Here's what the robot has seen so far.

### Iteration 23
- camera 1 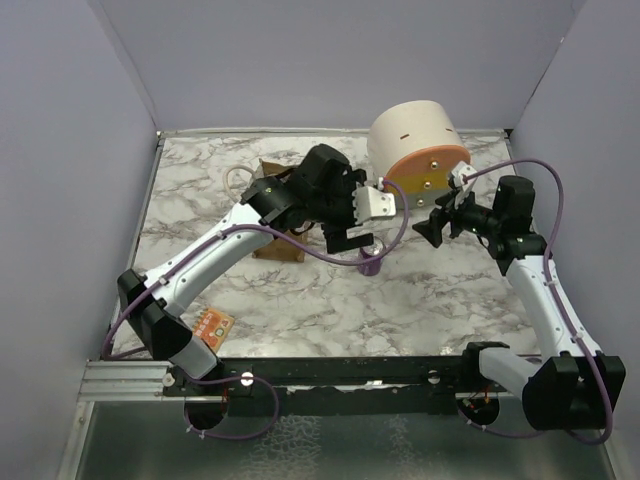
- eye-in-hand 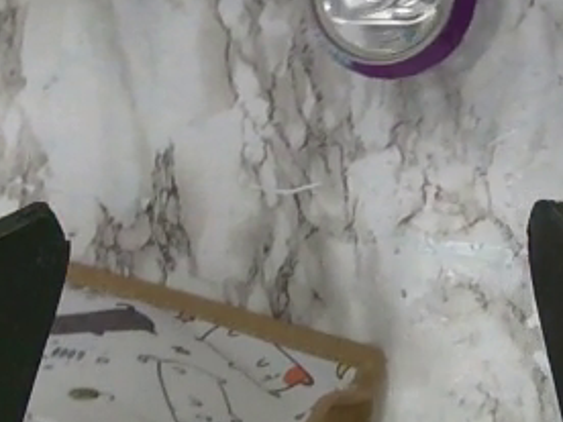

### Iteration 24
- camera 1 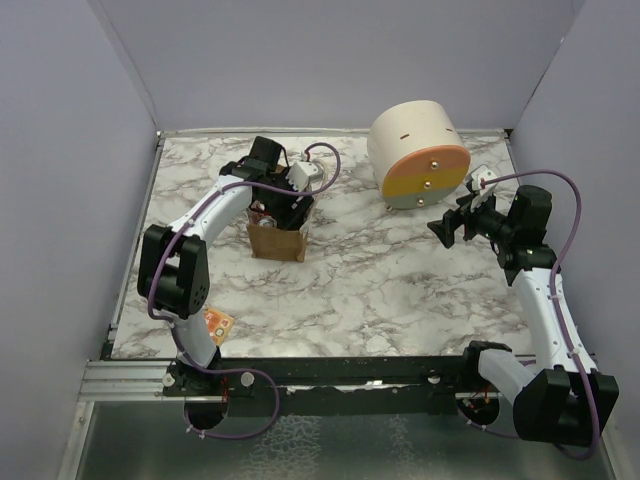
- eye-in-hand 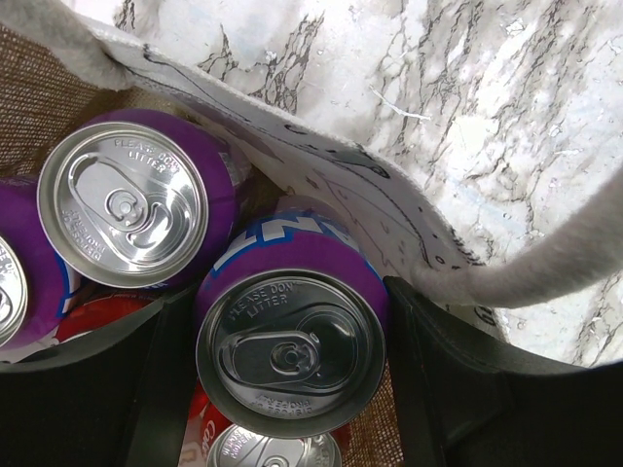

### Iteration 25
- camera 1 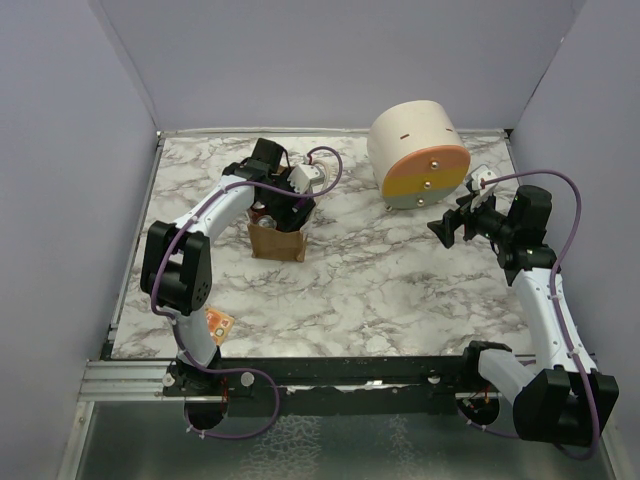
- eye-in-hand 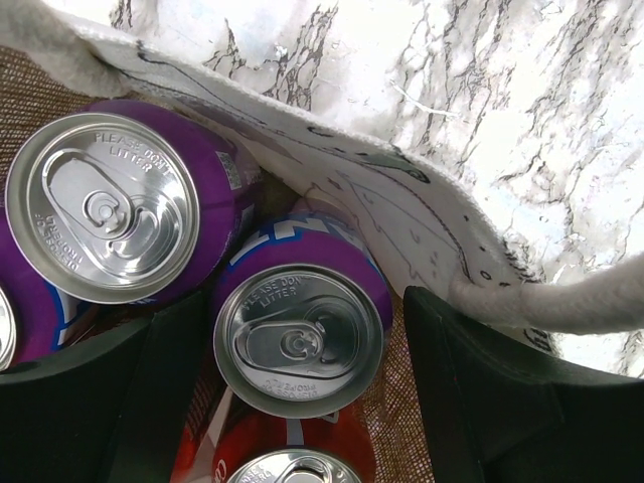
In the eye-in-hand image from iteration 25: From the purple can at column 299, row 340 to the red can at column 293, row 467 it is 52 mm.
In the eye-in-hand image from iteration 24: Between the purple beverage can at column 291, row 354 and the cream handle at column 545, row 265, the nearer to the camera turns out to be the cream handle.
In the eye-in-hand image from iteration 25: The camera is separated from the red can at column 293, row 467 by 139 mm.
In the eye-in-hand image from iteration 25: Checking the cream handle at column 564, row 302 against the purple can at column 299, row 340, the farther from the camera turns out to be the purple can.
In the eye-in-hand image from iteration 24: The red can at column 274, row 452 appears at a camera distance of 149 mm.
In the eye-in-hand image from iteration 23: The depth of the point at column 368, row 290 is 414 mm.
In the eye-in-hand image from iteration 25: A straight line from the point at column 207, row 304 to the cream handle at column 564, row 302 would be 111 mm long.
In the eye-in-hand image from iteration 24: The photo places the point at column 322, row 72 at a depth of 225 mm.
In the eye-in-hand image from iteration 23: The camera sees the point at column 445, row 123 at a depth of 386 mm.
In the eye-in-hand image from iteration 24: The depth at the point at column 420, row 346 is 81 mm.
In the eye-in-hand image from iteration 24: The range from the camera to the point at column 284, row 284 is 100 mm.
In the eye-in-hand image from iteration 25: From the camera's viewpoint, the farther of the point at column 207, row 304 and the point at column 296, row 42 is the point at column 296, row 42.
